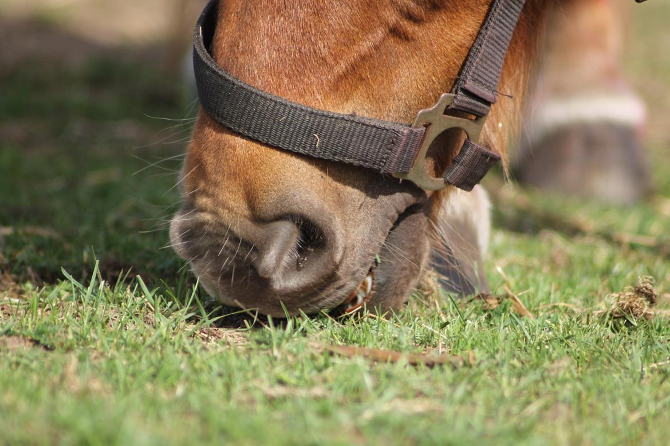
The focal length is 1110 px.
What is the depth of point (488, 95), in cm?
74.3
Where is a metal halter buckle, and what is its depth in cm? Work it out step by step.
Pixel: (433, 133)
Opposite edges: (414, 182), (453, 95)
Size in the image = √((453 − 414)² + (182 − 95)²) = 95 px
Physical size ≈ 6.4 cm
Depth = focal length × physical size ÷ size in the image = 1110 × 6.4 ÷ 95 = 74.8 cm
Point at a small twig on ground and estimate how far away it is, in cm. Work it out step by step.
Pixel: (393, 356)
Opposite edges: (315, 347), (465, 363)
Size in the image = √((465 − 315)² + (363 − 347)²) = 151 px
Physical size ≈ 9.5 cm
Depth = focal length × physical size ÷ size in the image = 1110 × 9.5 ÷ 151 = 69.8 cm
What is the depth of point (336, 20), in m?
0.716
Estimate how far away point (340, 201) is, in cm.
72.2
